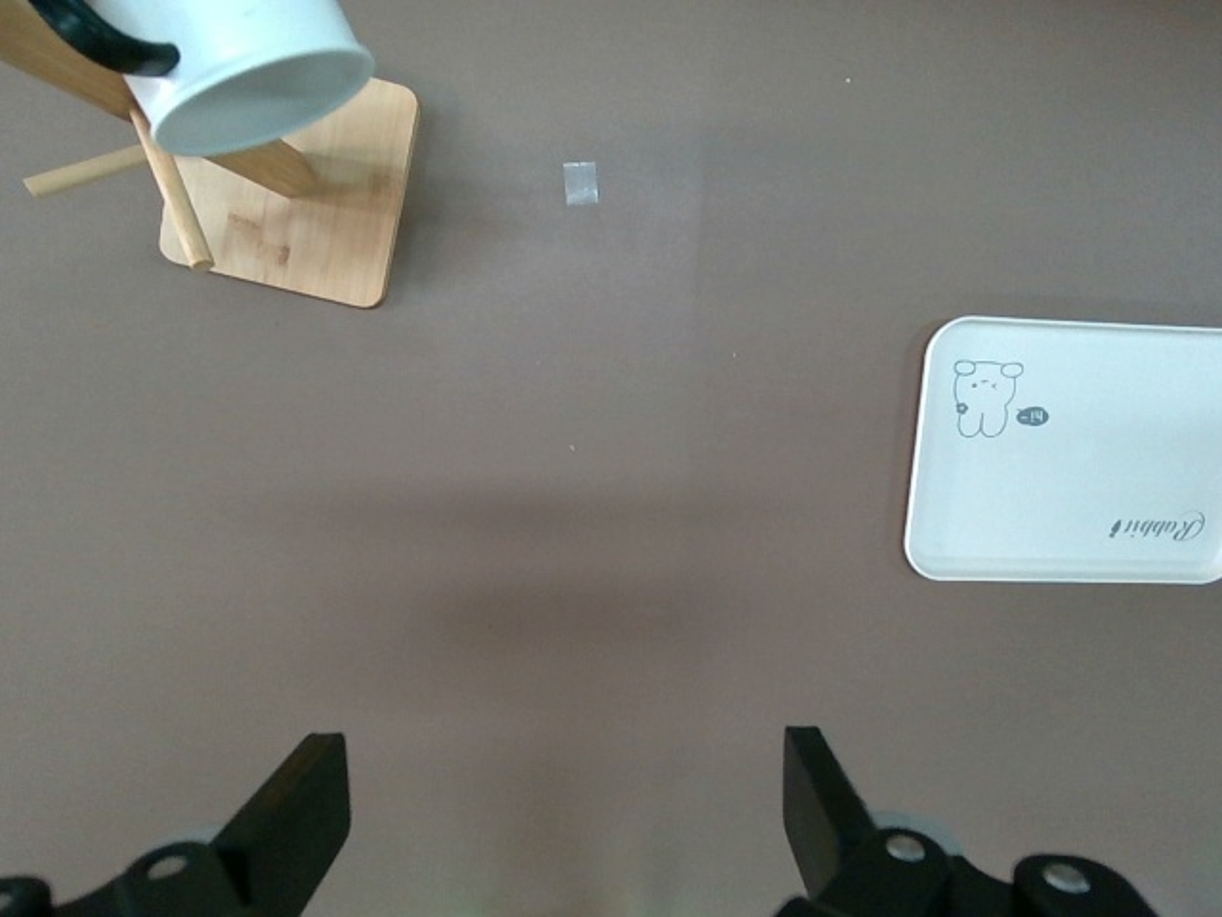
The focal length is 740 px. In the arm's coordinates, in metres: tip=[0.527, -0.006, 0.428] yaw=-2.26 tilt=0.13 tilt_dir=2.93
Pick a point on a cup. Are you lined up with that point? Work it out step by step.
Cup: at (226, 75)
Spot straight below the gripper: (572, 438)
Offset right in the picture ≈ -0.120 m
Offset up in the picture ≈ 0.184 m
Picture right, in the arm's axes = (cos(yaw), sin(yaw)) = (cos(-2.26), sin(-2.26)) = (-0.636, -0.772)
Picture up, in the arm's axes = (-sin(yaw), cos(yaw)) = (0.772, -0.636)
Move = offset right * picture right + offset up * picture up = -0.120 * (-0.636, -0.772) + 0.184 * (0.772, -0.636) = (0.218, -0.024) m
Goal = tip + move = (0.527, -0.006) + (0.218, -0.024) = (0.745, -0.030) m
Distance to move = sqrt(0.218^2 + (-0.024)^2) = 0.219 m
Lined up (within 0.02 m)? 0.219 >= 0.02, so no
